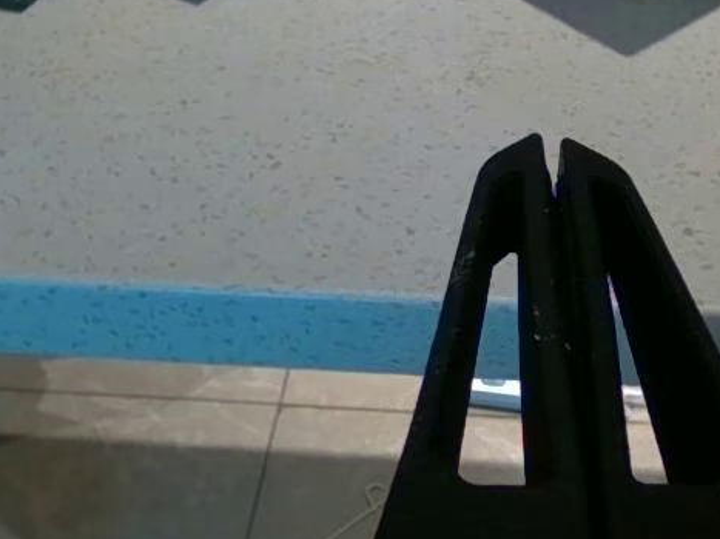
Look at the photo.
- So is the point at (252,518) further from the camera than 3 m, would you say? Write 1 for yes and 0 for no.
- 0
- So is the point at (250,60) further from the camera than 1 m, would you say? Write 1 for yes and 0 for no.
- 0
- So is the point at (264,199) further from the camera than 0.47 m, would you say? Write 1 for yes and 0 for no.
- 0
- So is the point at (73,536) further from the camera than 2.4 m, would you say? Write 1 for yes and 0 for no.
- 0
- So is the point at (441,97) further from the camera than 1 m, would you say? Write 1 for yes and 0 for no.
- 0
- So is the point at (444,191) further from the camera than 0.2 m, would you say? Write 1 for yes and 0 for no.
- 1
